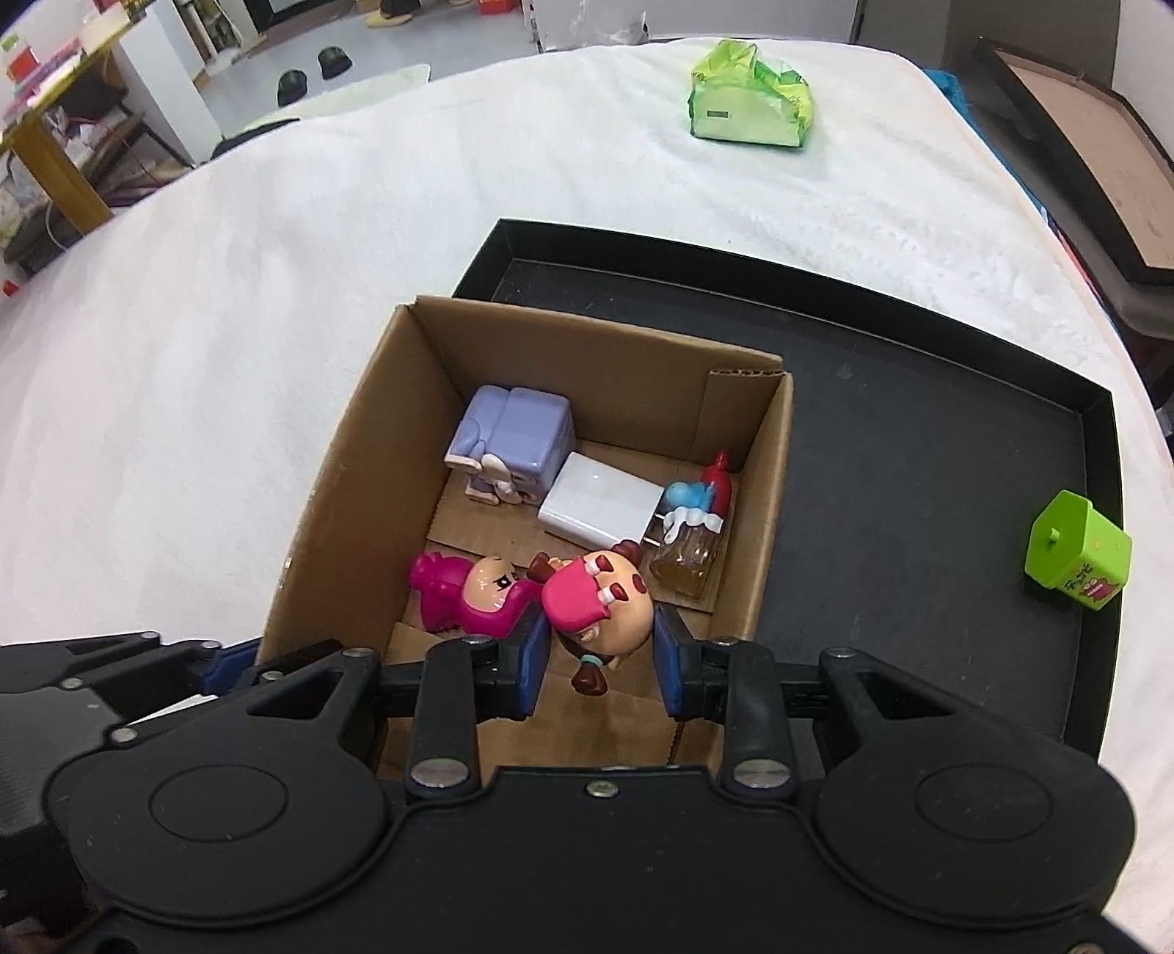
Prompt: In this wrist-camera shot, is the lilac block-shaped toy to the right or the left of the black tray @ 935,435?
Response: Left

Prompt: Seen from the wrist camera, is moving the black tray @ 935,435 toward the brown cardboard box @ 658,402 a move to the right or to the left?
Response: Left

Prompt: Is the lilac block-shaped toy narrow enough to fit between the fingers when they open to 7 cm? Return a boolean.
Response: True

